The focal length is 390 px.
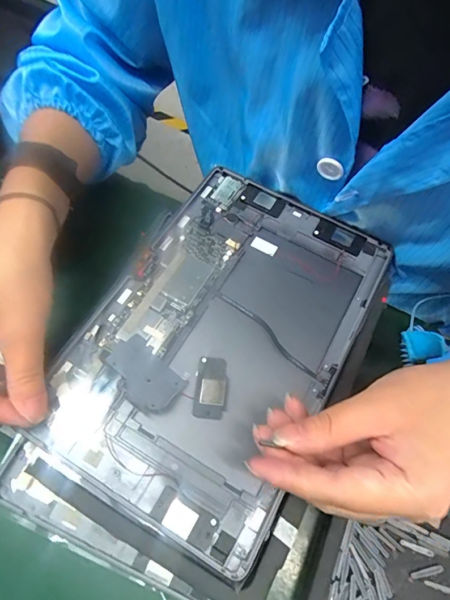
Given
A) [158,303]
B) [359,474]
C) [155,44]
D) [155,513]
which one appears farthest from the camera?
[155,44]

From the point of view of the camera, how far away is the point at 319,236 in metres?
0.319

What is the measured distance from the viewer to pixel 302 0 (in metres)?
0.217

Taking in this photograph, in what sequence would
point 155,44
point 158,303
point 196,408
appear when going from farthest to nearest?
point 155,44
point 158,303
point 196,408

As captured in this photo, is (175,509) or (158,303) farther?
(158,303)

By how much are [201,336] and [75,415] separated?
0.097 meters

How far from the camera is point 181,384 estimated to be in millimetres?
261

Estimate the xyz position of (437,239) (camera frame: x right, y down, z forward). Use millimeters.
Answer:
(144, -41, 265)

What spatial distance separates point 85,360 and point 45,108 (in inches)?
7.81

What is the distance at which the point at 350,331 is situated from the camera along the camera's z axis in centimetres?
28.0

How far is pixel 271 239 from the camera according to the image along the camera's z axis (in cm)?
31.7

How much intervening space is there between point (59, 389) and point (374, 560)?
0.227 meters

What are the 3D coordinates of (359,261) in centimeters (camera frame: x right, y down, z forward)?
(10.6, -3.0, 30.9)

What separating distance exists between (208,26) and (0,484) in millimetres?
335

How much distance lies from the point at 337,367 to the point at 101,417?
0.524ft

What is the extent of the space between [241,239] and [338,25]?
15.4 cm

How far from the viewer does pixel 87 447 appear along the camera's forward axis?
0.242 metres

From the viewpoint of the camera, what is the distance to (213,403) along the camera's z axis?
10.01 inches

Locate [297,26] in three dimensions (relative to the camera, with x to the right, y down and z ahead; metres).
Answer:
(0.042, -0.159, 0.228)

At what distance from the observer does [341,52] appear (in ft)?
0.684

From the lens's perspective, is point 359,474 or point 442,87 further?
point 442,87

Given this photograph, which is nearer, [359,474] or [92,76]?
[359,474]

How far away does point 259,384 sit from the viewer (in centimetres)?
26.9
